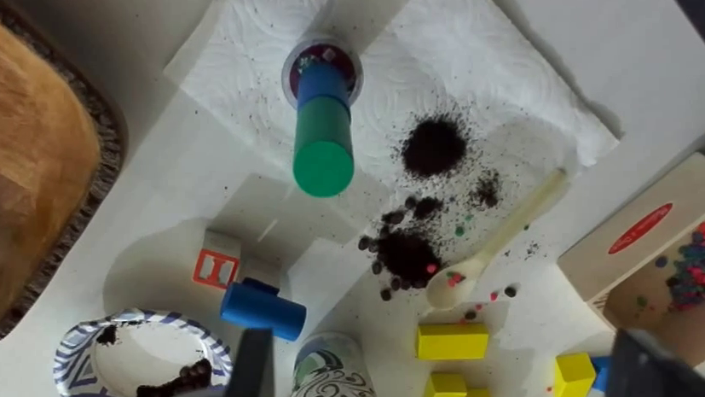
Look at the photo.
Confirm or deny: the green cylindrical block seen at (323, 166) is wider than 5 cm. Write 1 for yes and 0 for no.
Answer: 0
How far into the scene is the embossed paper towel seen at (448, 59), counting from the camera?
Answer: 42.1 cm.
Pick the farther one: the green cylindrical block seen at (323, 166) or the blue block seen at (596, 359).
Answer: The blue block.
How far is the wooden tray seen at (1, 157) from me, looking through this camera?
Answer: 42.7 cm.
